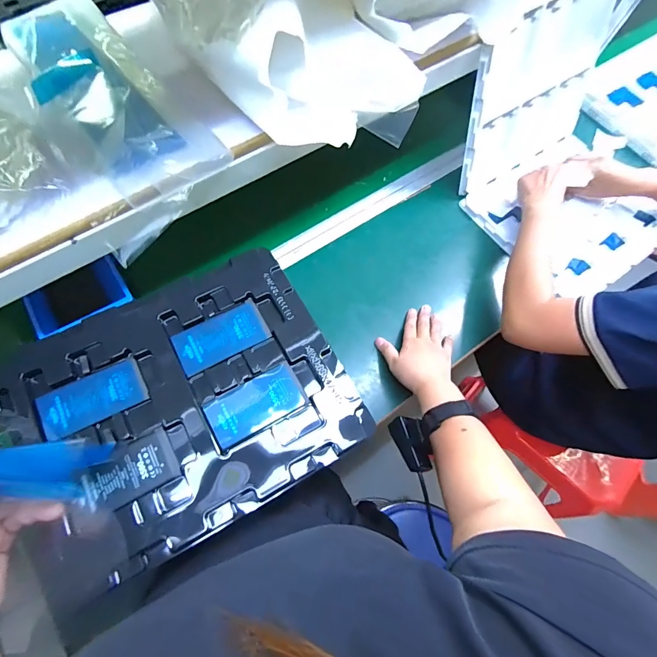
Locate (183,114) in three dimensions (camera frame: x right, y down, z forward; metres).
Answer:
(-0.170, -0.247, 0.416)

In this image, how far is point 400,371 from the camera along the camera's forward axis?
1.749ft

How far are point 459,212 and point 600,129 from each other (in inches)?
16.65

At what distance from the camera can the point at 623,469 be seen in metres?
0.882

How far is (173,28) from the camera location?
0.412 m

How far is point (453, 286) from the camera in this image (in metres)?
0.700

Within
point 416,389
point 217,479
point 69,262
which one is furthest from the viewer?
point 416,389

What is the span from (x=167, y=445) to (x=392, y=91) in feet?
1.588

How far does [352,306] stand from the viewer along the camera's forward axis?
654 mm

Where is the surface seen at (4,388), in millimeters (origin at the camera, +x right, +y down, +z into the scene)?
(-280, 52, 284)

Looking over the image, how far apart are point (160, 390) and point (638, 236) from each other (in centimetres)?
88.7

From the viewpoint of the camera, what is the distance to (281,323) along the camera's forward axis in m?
0.347

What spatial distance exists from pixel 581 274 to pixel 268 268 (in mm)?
627

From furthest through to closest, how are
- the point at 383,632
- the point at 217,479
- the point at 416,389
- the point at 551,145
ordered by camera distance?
the point at 551,145 > the point at 416,389 > the point at 217,479 > the point at 383,632

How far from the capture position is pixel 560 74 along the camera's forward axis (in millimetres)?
715

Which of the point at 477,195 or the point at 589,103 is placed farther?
the point at 589,103

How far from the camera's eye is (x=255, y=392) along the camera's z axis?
1.044 ft

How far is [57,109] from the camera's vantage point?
0.403 meters

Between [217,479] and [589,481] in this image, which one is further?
[589,481]

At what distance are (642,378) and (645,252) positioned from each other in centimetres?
38.3

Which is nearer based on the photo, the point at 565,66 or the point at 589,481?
the point at 565,66

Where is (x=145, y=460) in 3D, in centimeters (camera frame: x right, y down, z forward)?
(-15.3, 11.1, 28.1)

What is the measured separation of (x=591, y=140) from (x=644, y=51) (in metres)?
0.328
